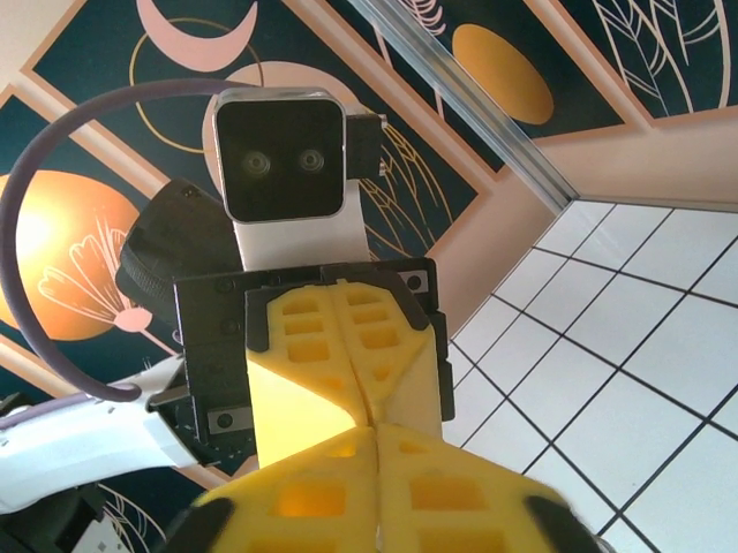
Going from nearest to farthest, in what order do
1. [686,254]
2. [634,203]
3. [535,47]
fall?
[686,254]
[535,47]
[634,203]

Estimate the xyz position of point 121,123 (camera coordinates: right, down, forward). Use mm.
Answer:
(-360, -229, 657)

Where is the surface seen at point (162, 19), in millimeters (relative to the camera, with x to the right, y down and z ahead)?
(-292, -371, 638)

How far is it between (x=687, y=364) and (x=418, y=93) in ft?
1.738

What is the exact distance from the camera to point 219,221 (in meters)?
0.240

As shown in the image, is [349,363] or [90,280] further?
[90,280]

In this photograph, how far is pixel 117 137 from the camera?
0.661m

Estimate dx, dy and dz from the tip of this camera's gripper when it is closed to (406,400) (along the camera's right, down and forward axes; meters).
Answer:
(0.007, -0.007, 0.013)

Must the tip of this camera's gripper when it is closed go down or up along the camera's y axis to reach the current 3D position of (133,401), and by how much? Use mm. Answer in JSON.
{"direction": "down", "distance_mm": 41}

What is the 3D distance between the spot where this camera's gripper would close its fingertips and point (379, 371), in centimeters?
2.1

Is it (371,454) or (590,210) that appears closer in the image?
(371,454)

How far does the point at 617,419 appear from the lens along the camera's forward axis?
0.414 m

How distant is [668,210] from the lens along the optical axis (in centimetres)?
53.9

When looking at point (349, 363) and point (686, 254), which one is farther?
point (686, 254)

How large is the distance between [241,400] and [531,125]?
0.649 metres

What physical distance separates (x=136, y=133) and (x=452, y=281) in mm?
549

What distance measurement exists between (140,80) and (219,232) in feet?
1.810

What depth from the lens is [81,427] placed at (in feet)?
0.963

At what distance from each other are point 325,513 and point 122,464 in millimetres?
283

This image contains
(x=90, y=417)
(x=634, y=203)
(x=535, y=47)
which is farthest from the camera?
(x=634, y=203)

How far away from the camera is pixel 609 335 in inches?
19.12

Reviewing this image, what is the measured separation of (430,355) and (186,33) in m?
0.703

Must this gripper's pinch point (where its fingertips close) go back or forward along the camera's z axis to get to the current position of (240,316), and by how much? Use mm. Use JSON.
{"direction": "forward", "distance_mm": 72}

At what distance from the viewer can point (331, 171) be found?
0.161 metres

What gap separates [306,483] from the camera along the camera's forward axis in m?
0.071

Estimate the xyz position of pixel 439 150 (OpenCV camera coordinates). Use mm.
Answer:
(116, -214, 742)

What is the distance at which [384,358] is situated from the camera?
11.3cm
